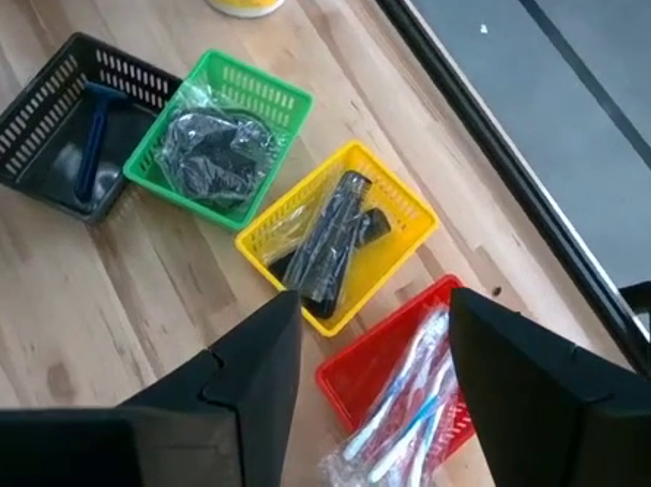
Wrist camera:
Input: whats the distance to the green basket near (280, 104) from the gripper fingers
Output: 391 millimeters
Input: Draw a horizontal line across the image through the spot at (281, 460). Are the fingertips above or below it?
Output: above
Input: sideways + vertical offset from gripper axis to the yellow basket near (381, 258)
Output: right by 32 millimeters and down by 135 millimeters
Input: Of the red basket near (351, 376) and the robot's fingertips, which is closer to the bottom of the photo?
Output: the red basket near (351, 376)
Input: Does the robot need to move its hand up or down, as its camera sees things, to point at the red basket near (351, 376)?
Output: down
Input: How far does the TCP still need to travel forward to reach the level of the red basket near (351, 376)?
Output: 242 millimeters
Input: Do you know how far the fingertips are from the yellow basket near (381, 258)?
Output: 350 millimeters
